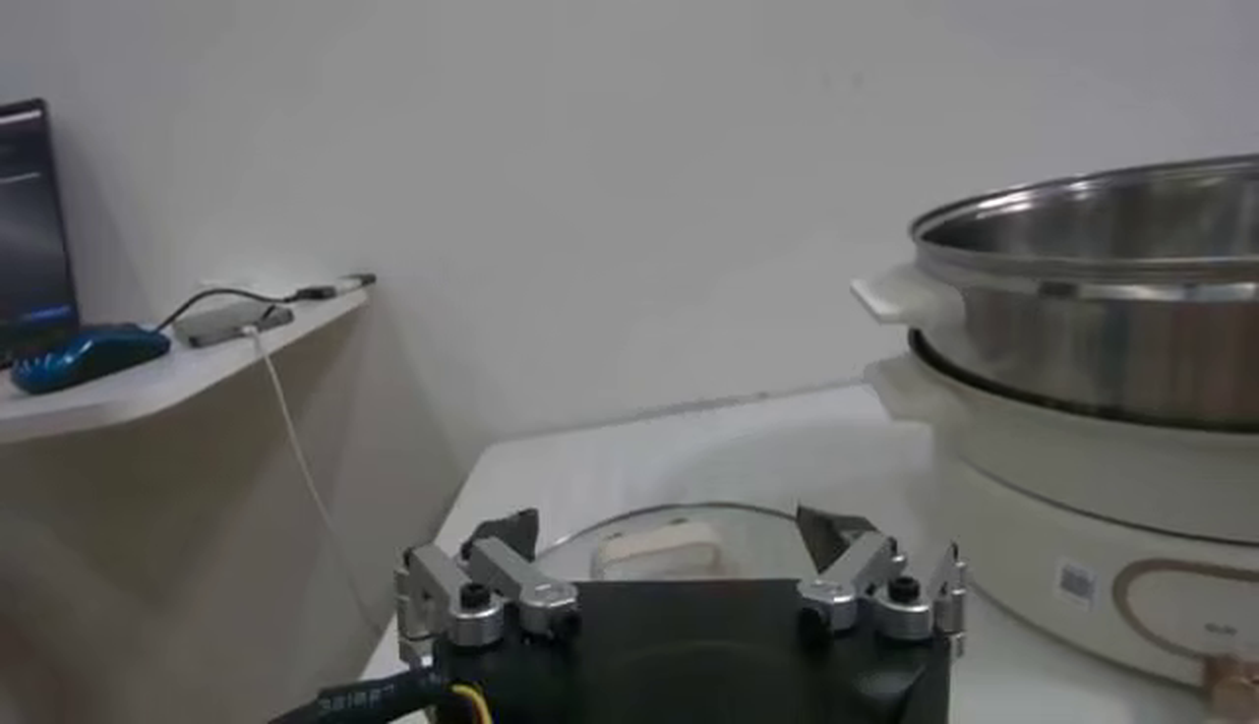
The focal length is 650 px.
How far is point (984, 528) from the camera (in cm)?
37.8
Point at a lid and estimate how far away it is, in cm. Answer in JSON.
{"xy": [705, 540], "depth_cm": 39.9}
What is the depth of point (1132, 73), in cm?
62.9
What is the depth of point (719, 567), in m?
0.40
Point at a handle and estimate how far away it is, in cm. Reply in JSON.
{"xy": [911, 300], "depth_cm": 35.3}
